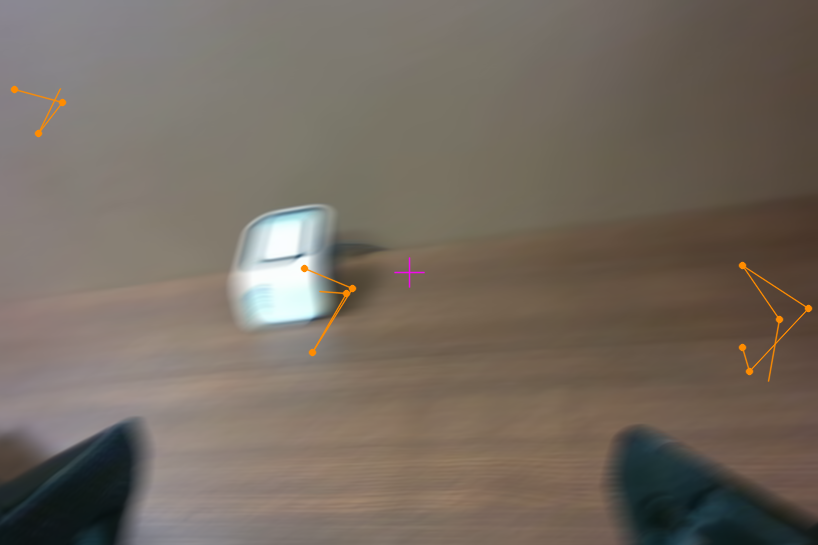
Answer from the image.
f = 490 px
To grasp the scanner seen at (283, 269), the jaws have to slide left.
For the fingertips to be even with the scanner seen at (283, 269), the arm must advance 15.1 inches.
